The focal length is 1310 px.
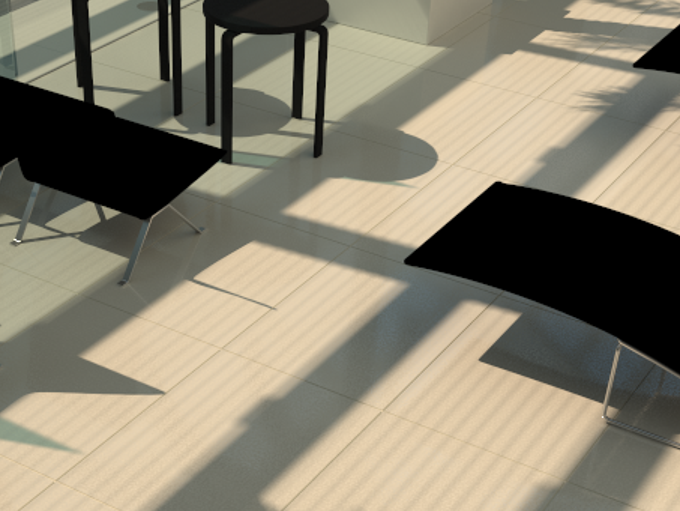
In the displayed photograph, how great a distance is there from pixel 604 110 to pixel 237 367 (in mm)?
3553

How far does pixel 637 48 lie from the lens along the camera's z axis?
921 centimetres

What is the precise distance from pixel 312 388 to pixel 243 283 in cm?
92

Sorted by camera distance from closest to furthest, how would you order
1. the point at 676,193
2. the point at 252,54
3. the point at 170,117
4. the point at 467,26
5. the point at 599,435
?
1. the point at 599,435
2. the point at 676,193
3. the point at 170,117
4. the point at 252,54
5. the point at 467,26

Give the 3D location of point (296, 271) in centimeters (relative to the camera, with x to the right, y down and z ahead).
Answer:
(-21, 8, 645)

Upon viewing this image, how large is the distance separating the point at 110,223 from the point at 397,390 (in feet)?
6.51

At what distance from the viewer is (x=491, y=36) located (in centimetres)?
930

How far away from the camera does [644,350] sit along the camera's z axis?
525 centimetres

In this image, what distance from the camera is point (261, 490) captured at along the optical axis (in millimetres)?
4973

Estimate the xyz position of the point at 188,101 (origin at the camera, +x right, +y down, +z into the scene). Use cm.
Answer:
(-92, -91, 816)

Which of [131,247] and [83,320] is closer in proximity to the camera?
[83,320]

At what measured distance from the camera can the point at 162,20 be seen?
823 centimetres

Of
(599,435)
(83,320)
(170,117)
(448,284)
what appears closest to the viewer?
(599,435)

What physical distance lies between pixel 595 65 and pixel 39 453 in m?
5.14

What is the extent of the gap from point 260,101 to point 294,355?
2.76 m

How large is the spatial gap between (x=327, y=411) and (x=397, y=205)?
1.91 meters

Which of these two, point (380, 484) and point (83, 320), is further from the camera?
point (83, 320)

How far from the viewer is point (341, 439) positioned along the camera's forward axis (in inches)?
208

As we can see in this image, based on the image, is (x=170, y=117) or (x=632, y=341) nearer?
(x=632, y=341)

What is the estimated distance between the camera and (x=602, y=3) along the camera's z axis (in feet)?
32.7

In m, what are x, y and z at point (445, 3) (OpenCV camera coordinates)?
(0.68, -1.62, 9.16)

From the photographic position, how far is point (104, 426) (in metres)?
5.28

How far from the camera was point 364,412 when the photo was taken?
5.46 metres
